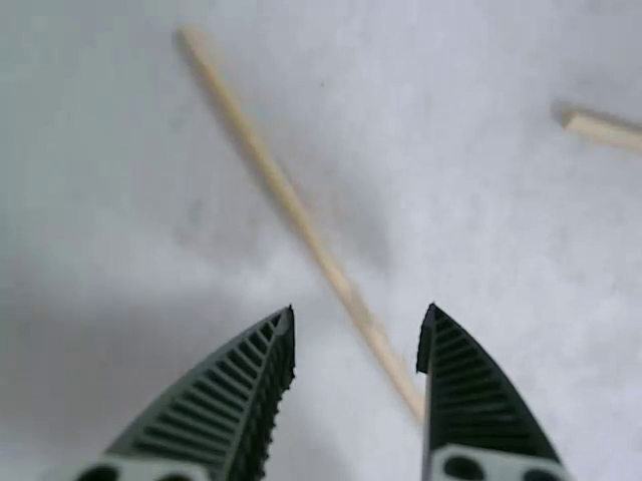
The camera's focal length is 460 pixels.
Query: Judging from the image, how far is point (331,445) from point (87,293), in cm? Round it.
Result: About 10 cm apart.
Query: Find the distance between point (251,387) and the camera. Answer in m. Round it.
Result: About 0.10 m from the camera.
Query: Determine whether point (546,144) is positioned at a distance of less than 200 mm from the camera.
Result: yes
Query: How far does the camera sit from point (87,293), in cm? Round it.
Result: The camera is 15 cm from point (87,293).
